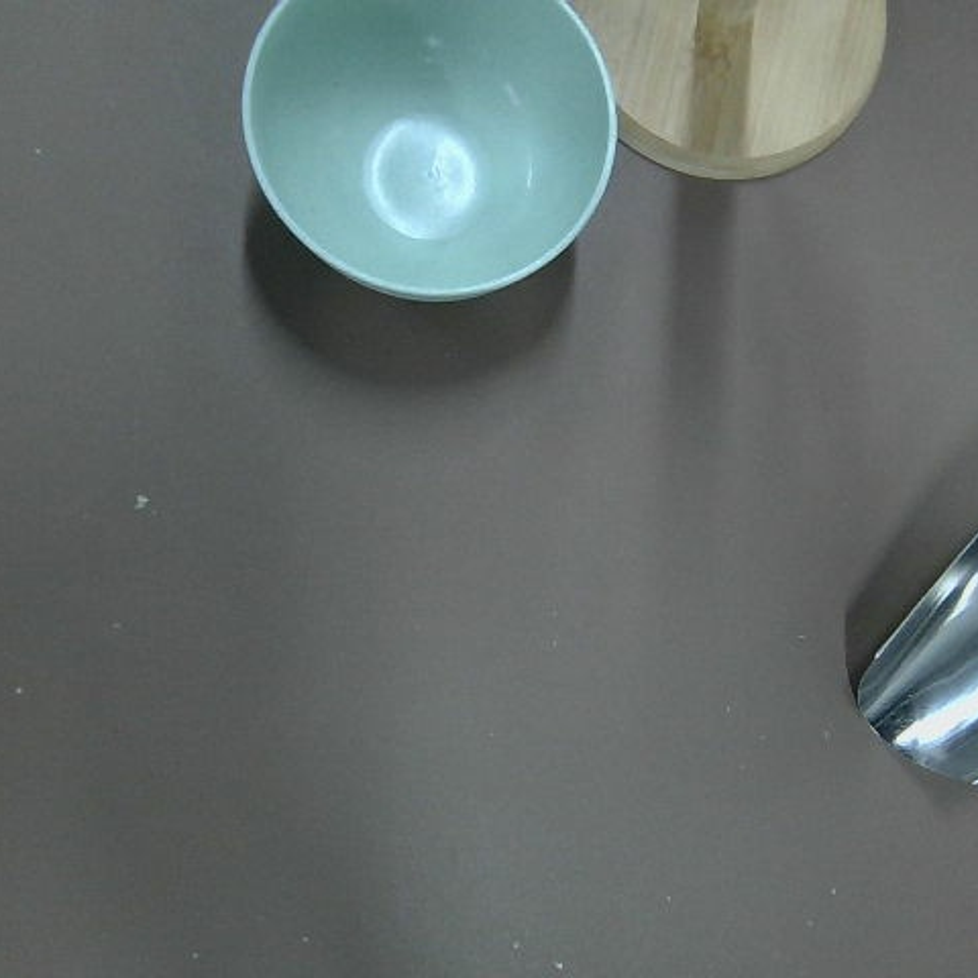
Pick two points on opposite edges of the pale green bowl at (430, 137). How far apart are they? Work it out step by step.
Physical size ≈ 13.1 cm
Edges: (249, 149), (614, 149)
Size in pixels = 614 − 249 = 365 px
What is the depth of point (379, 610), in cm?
37.7
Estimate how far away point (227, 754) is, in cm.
36.6
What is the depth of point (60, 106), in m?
0.377
